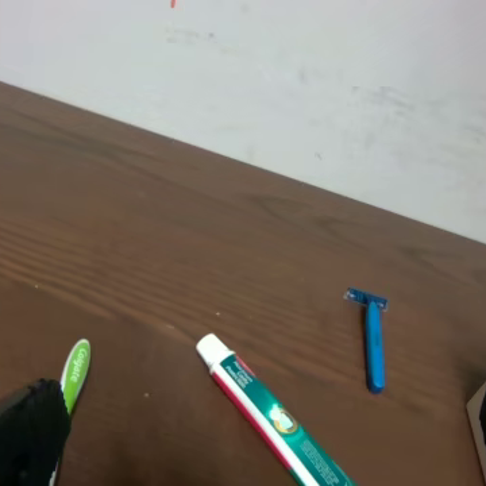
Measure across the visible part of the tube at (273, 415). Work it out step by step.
Real span ~ 2.1 cm
Edge pixels: (257, 430), (283, 406)
Apparent span = sqrt((283 - 257)**2 + (430 - 406)**2) = 35 px
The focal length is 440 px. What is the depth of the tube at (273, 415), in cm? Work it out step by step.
Distance = focal length * real span / apparent span = 440 * 2.1 / 35 = 26.4 cm
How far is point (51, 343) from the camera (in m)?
0.28
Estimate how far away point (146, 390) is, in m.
0.28
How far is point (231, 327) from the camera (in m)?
0.34
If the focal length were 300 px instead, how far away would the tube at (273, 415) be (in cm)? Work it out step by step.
Distance = focal length * real span / apparent span = 300 * 2.1 / 35 = 18.0 cm
